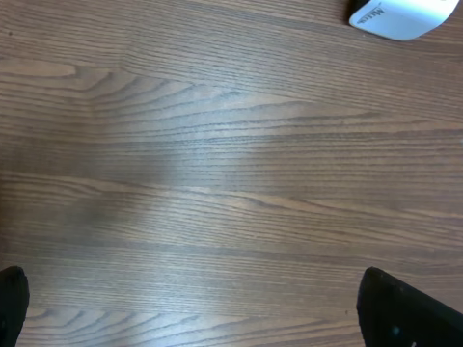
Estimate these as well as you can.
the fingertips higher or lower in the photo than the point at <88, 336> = higher
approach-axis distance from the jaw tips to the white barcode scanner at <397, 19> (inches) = 12.3
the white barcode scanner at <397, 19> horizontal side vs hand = right
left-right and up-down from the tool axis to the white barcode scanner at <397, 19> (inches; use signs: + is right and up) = [9.1, 3.0]
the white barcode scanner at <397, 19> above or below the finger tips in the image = above
